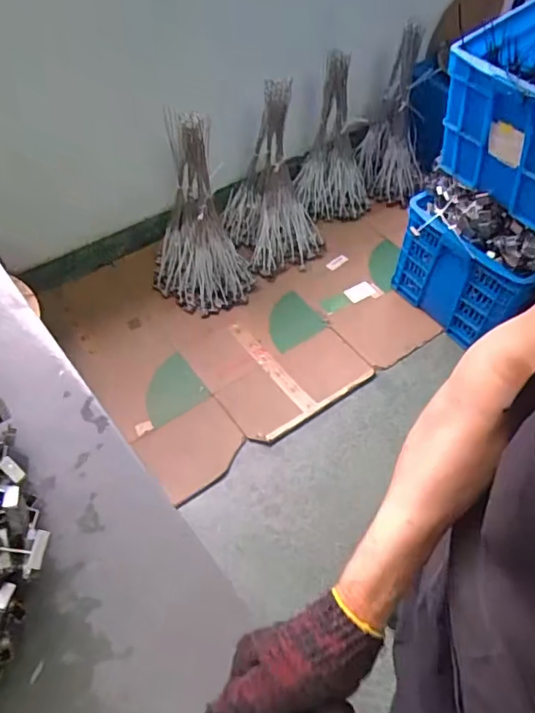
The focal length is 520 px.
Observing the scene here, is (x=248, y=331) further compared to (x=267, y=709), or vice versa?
(x=248, y=331)

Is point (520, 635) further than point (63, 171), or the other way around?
point (63, 171)

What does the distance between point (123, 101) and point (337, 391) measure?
1.041 m

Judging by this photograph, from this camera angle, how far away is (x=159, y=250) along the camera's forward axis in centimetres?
189.2

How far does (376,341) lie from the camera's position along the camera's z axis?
5.466ft

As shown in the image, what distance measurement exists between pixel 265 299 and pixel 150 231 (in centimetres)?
53.2

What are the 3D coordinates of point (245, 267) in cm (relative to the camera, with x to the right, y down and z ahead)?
(-7.6, -31.4, 183.9)

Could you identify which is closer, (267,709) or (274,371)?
(267,709)

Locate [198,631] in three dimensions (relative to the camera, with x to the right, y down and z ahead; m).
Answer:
(-0.069, 0.273, 0.516)

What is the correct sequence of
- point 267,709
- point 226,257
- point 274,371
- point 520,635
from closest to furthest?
point 520,635 → point 267,709 → point 274,371 → point 226,257

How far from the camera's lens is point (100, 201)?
180.1 cm

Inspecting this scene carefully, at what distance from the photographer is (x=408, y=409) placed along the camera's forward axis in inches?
59.89

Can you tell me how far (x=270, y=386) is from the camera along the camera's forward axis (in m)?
1.574

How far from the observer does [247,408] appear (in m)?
1.547

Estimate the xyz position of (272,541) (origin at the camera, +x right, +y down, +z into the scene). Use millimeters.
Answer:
(12, 464, 1300)

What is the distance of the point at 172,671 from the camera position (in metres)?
0.489

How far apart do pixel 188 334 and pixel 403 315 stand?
27.81 inches

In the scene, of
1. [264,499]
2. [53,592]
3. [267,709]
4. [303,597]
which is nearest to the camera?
[267,709]

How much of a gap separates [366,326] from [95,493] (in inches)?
49.20

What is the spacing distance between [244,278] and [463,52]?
94.1 cm

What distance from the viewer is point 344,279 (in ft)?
6.304

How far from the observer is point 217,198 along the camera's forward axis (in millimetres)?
1921

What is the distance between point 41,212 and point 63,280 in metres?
0.245
